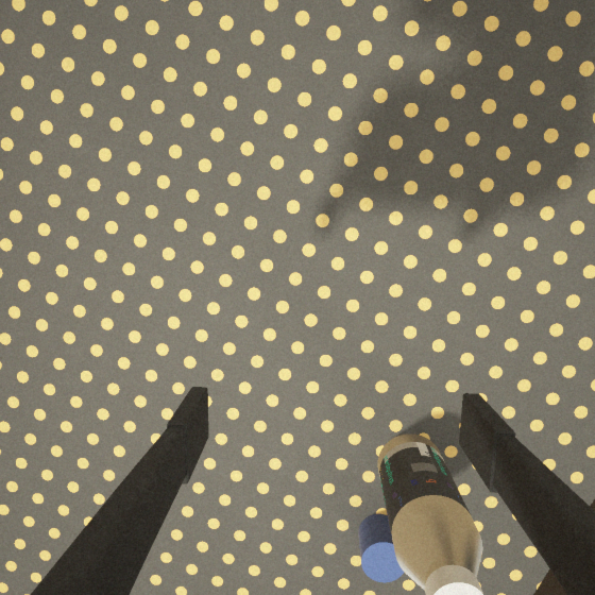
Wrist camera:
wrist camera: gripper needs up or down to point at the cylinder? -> down
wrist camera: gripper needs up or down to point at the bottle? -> down
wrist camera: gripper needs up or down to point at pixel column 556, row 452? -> down
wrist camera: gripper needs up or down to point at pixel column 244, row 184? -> up
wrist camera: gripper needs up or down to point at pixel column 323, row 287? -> up
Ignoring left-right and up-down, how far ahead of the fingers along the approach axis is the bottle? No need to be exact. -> 0.11 meters
